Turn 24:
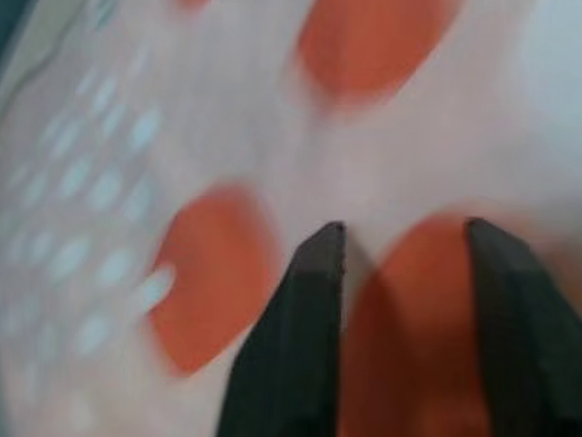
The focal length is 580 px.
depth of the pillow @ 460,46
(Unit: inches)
4.2 in

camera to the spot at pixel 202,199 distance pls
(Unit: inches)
6.1 in

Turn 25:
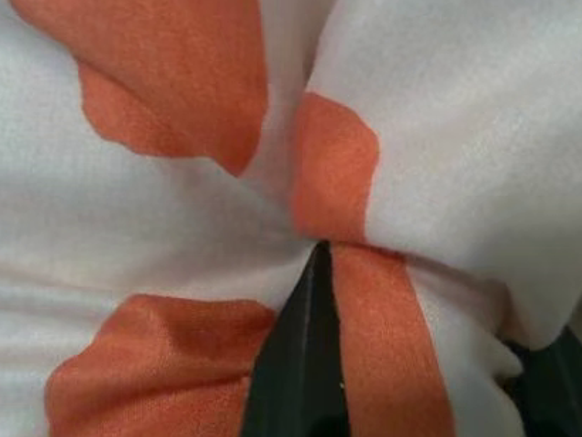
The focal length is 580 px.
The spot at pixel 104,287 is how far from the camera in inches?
3.7 in

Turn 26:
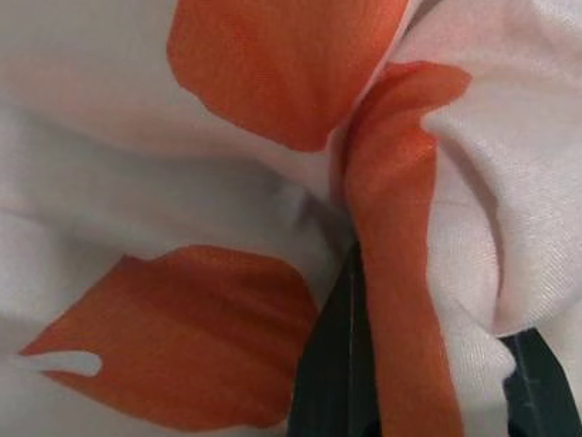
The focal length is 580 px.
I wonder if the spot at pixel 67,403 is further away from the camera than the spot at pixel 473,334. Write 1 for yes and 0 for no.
1

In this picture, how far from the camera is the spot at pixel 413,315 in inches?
2.4 in

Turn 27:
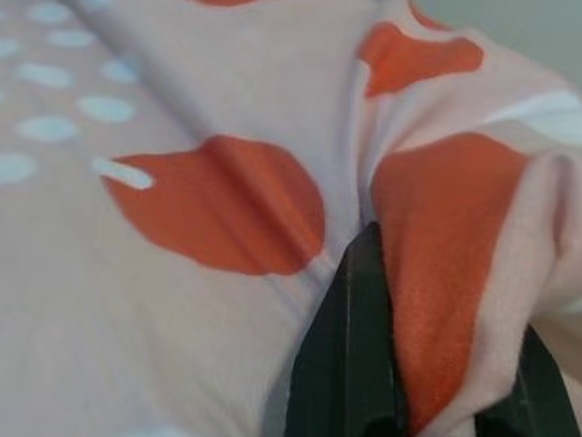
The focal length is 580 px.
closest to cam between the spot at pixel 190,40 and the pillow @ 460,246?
the pillow @ 460,246

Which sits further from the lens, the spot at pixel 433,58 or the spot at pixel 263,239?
the spot at pixel 433,58

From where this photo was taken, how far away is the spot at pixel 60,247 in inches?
3.9 in

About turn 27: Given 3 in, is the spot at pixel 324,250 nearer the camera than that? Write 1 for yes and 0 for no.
0

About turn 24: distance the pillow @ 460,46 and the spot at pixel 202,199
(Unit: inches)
3.1 in

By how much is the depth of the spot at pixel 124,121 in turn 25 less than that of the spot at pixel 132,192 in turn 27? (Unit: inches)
1.3 in

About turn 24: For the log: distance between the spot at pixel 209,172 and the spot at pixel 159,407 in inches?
2.3 in

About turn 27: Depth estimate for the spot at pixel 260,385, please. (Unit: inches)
3.4 in

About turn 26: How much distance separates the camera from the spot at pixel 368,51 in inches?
2.8 in

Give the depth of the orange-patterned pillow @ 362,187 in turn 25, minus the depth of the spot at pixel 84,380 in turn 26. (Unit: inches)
-0.8 in

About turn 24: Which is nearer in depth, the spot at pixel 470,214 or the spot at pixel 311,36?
the spot at pixel 470,214

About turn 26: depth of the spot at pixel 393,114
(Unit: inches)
2.8 in

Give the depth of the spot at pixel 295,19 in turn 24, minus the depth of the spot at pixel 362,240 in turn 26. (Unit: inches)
2.8 in

